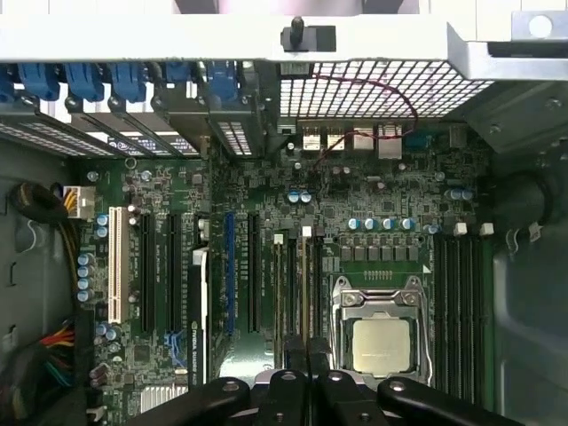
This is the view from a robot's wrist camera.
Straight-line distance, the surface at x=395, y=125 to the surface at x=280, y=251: 12.4cm.
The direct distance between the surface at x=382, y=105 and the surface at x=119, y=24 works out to 14.9cm.
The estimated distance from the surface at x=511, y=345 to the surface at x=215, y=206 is 23.7cm.
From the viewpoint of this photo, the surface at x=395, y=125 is 24.8cm away.
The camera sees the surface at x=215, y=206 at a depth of 20.8cm.
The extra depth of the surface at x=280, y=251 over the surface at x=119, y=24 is 14.7cm.
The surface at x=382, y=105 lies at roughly 21.3cm from the camera.
